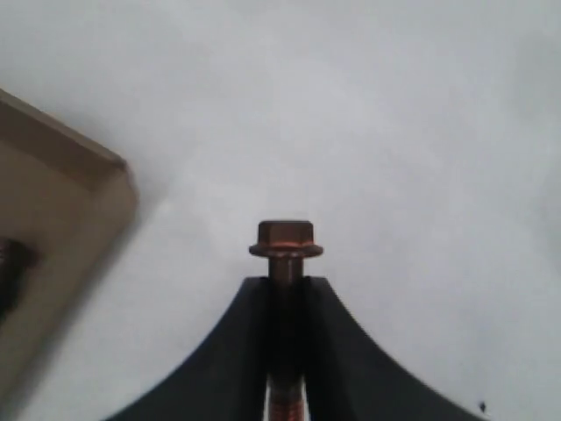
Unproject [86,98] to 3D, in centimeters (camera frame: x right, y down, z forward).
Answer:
(-10.5, -5.0, 23.6)

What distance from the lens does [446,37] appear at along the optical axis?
0.997ft

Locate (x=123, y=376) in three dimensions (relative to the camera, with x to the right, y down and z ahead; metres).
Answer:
(-0.071, 0.083, 0.196)

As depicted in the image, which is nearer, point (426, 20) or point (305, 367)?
point (305, 367)

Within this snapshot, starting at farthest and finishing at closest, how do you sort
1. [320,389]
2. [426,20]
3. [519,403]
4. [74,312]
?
[426,20], [519,403], [74,312], [320,389]

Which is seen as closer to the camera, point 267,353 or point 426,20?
point 267,353

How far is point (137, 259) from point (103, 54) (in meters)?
0.119

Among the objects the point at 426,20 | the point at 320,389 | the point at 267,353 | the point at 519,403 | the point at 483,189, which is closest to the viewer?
the point at 320,389

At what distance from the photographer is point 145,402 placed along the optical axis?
0.210 feet

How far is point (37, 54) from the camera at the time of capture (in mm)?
238

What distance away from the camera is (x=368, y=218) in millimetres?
248

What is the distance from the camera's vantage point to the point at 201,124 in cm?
24.5

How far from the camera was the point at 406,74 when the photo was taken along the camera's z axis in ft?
0.941

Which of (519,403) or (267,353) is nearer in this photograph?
(267,353)

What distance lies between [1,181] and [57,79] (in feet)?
0.206

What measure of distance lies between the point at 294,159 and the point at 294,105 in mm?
35

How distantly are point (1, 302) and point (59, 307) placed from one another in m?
0.025

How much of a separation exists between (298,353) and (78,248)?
0.370 feet

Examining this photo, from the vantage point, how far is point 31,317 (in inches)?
6.46

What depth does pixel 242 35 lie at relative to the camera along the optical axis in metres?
0.270

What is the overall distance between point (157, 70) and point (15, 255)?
12.2 centimetres

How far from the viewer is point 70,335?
197 millimetres

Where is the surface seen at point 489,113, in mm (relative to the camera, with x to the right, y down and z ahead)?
(138, -52, 290)
